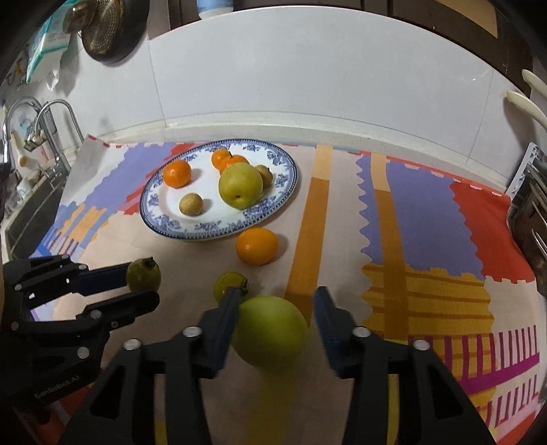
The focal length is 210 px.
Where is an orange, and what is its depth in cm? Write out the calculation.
Pixel: (257, 246)
Edge pixels: (235, 246), (279, 246)
Size in the image = 279 - 235 = 44 px
Actual size ~ 3.9 cm
Depth = focal length * actual size / size in the image = 210 * 3.9 / 44 = 18.6 cm
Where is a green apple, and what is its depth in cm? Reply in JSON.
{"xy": [270, 330], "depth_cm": 10.3}
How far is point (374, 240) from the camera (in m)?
0.204
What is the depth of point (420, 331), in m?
0.139
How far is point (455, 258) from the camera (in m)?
0.181
